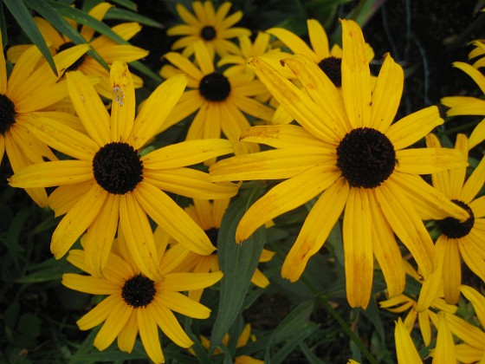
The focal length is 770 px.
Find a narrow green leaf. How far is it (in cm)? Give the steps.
Pixel: (235, 266)
Edge pixels: (212, 349), (247, 191)
Size in pixels = √((247 - 212)² + (349 - 191)²) = 162 px
Physical size ≈ 5.4 cm
Distance = focal length · physical size / size in pixels = 770 · 5.4 / 162 = 25.7 cm
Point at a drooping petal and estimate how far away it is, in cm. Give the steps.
Pixel: (358, 248)
Edge pixels: (357, 188), (358, 306)
Size in pixels = √((358 - 357)² + (306 - 188)²) = 118 px
Physical size ≈ 3.5 cm
Distance = focal length · physical size / size in pixels = 770 · 3.5 / 118 = 22.8 cm
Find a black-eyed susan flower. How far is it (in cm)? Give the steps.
Pixel: (347, 168)
Edge pixels: (300, 56), (397, 293)
Size in pixels = √((397 - 300)² + (293 - 56)²) = 256 px
Physical size ≈ 7.8 cm
Distance = focal length · physical size / size in pixels = 770 · 7.8 / 256 = 23.5 cm
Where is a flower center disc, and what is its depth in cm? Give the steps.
Pixel: (365, 158)
Edge pixels: (358, 128), (374, 187)
Size in pixels = √((374 - 358)² + (187 - 128)²) = 61 px
Physical size ≈ 1.8 cm
Distance = focal length · physical size / size in pixels = 770 · 1.8 / 61 = 22.7 cm
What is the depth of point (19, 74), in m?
0.276
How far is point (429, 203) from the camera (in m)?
0.241
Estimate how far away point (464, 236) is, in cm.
28.9
